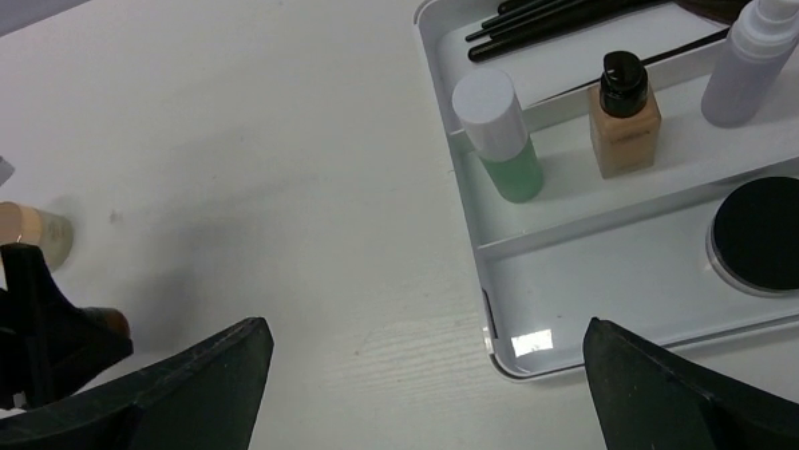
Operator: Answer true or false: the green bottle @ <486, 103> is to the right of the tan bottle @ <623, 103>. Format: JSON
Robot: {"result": "false"}
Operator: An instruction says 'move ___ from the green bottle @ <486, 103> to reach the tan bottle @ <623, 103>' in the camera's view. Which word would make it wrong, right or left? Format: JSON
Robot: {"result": "left"}
